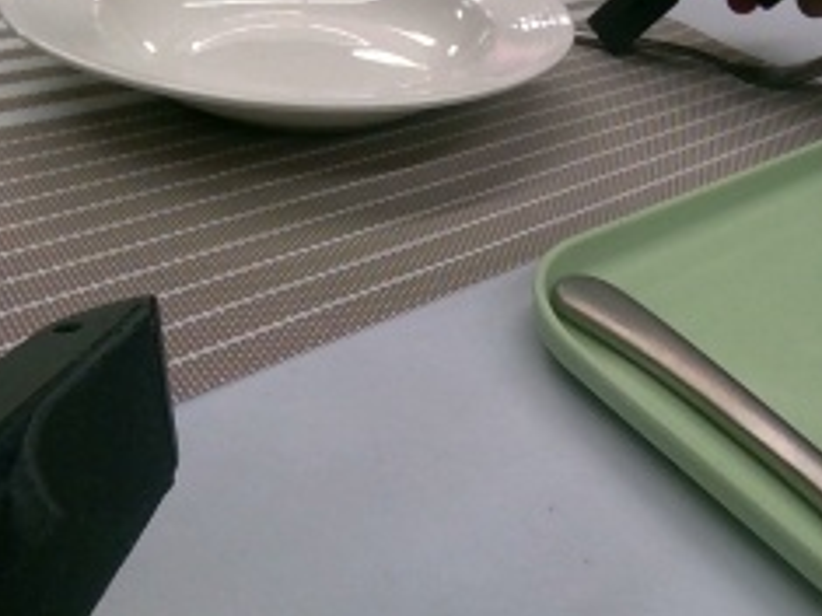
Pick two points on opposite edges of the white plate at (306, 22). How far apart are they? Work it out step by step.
Physical size ≈ 19.6 cm
Edge pixels: (12, 24), (571, 24)
Apparent size = 571 - 12 = 559 px
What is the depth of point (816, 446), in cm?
17.2
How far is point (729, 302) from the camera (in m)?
0.222
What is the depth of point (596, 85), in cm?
34.3
